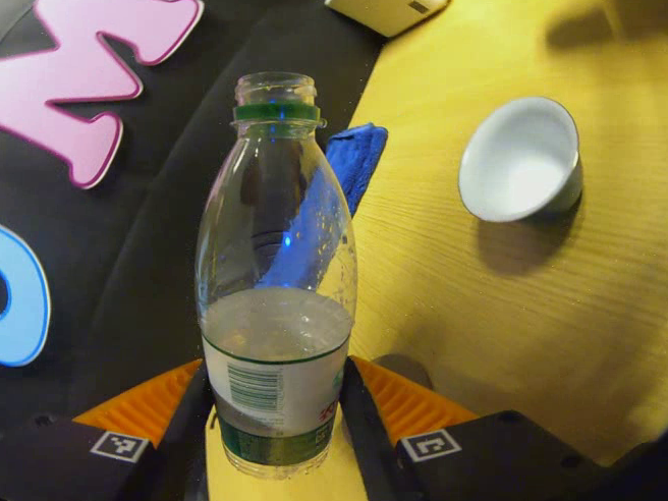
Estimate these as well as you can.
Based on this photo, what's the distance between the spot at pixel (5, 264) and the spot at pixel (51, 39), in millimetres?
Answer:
Approximately 388 mm.
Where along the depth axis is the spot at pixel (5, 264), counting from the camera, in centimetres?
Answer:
The camera is 29.3 cm from the spot at pixel (5, 264).
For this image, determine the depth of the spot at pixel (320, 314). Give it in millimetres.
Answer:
Roughly 104 mm from the viewpoint.
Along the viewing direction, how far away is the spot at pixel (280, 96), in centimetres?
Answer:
Close to 9.3 cm.
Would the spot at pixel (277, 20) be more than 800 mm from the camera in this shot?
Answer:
no
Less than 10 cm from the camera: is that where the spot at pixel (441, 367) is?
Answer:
no
